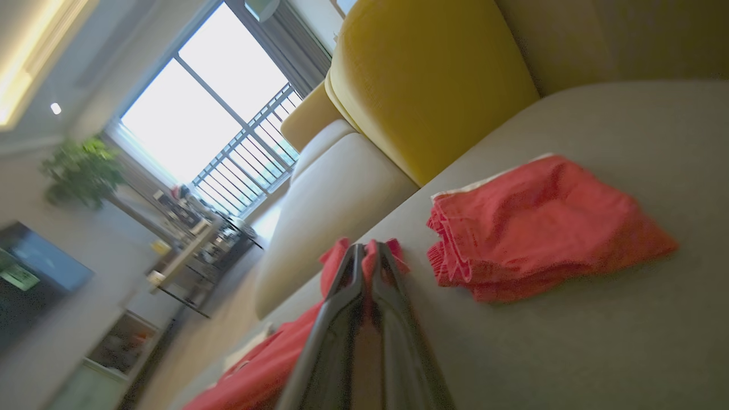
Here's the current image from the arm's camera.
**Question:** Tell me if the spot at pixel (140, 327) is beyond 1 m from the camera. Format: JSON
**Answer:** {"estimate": true}

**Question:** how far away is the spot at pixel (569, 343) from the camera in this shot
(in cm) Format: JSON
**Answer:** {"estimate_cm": 19}

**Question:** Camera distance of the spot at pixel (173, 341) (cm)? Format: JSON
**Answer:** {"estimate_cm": 244}

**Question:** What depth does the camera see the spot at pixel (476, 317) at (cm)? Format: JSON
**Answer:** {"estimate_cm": 24}

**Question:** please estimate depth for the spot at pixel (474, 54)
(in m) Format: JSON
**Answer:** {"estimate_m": 0.53}

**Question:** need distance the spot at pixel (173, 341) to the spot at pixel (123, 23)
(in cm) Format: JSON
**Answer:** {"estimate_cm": 319}

